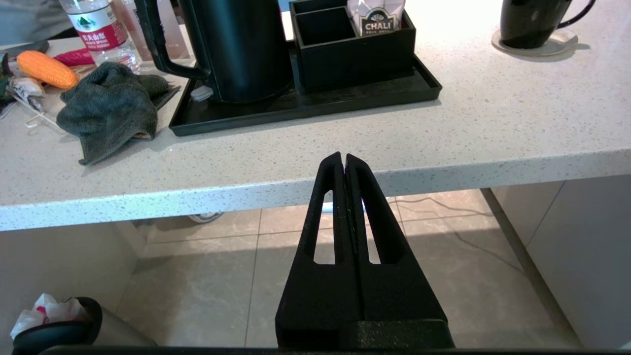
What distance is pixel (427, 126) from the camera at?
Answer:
376 millimeters
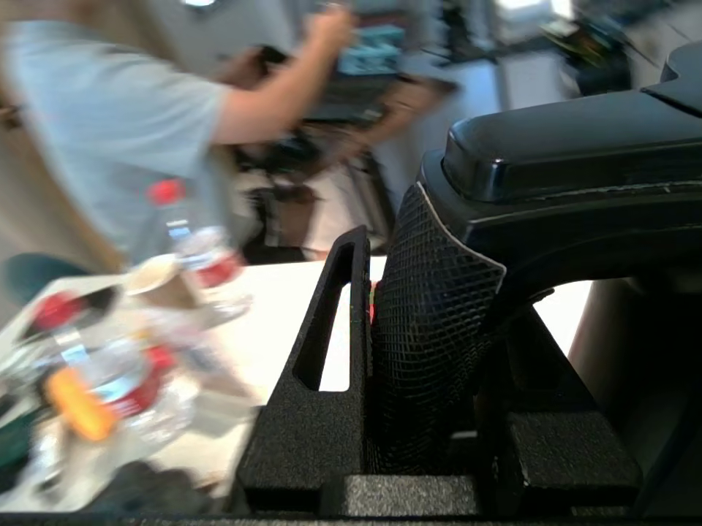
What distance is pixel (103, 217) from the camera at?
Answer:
979 millimeters
